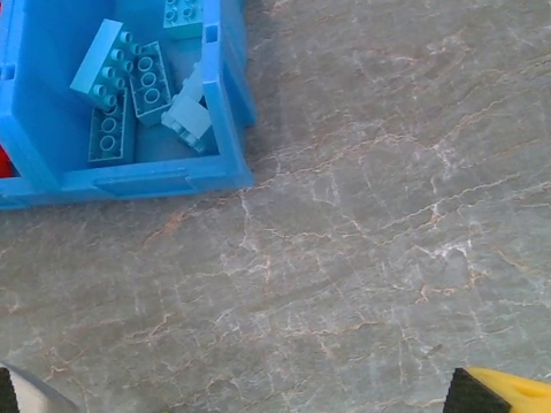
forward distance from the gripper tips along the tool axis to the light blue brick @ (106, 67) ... 29.6 cm
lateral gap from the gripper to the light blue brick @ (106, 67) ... 9.5 cm left
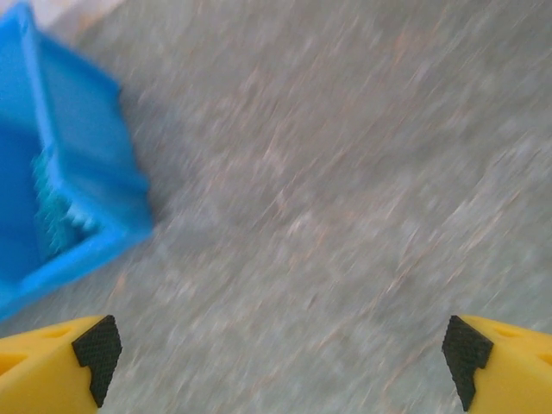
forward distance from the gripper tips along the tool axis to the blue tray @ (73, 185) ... 17.2 cm
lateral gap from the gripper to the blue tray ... 16.1 cm left
